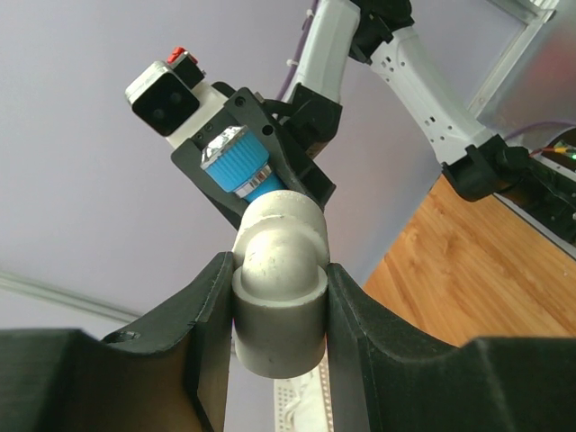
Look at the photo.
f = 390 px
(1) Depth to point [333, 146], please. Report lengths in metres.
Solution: 0.85
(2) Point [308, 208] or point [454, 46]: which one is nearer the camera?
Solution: point [308, 208]
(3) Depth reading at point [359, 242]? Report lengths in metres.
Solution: 0.97
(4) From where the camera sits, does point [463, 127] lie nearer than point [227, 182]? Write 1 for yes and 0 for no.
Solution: 0
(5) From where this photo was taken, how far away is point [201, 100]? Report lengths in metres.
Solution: 0.31
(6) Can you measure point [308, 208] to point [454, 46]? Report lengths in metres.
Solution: 0.76
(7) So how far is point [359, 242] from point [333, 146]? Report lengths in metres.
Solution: 0.26
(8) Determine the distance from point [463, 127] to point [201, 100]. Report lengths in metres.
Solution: 0.37
